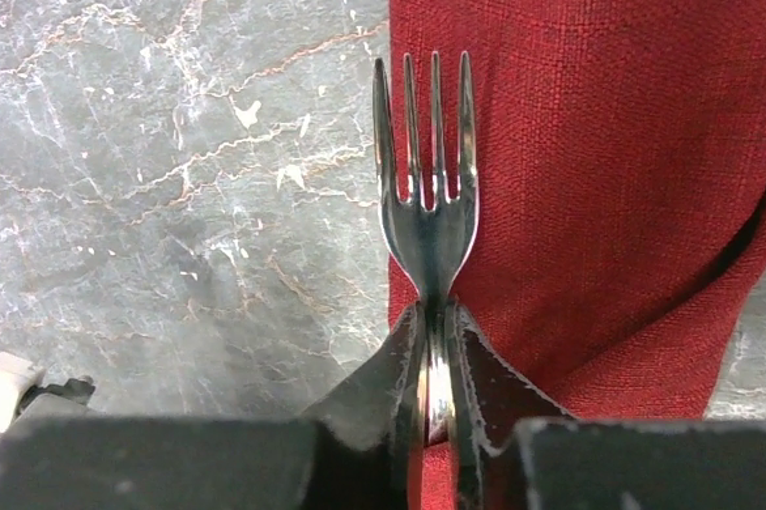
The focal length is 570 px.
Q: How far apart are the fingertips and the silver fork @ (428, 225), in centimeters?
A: 2.6 centimeters
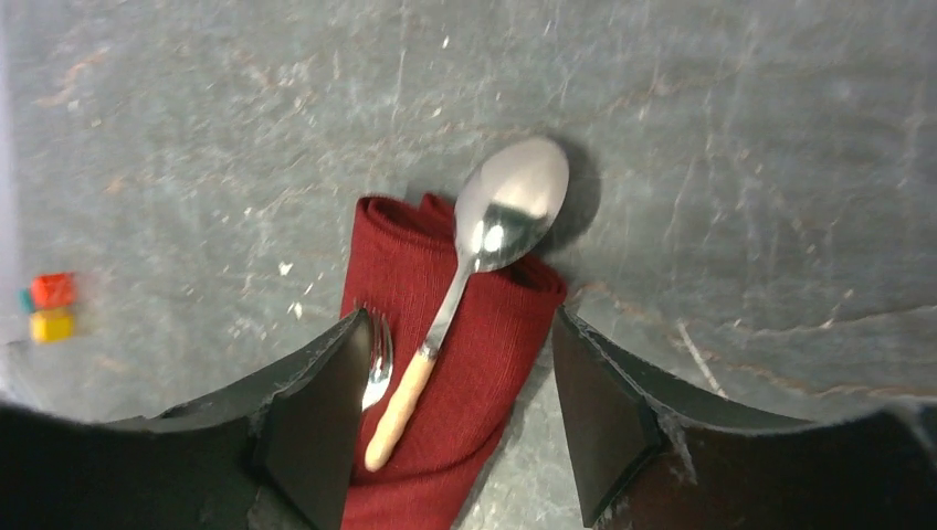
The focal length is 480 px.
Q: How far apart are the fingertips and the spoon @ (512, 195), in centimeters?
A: 4.7 centimeters
